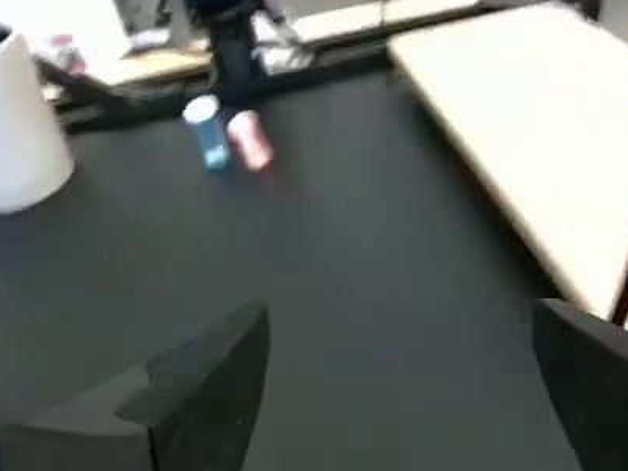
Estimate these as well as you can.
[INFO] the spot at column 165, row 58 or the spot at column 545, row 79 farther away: spot at column 165, row 58
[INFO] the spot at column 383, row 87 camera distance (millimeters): 556
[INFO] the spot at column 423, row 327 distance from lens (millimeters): 331
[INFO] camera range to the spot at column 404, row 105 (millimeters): 523
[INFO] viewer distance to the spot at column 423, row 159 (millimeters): 454
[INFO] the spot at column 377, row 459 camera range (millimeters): 276
